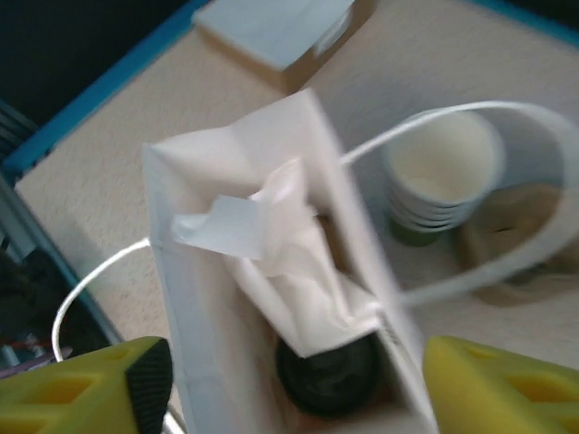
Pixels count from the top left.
Tell me how far into the scene point (358, 312) sits, measured from the camera.
I'd estimate 0.273 m.
Which is farther out, point (240, 404) or point (364, 60)?
I think point (364, 60).
What's the camera's distance to point (404, 275)?
Estimated at 0.429 m.
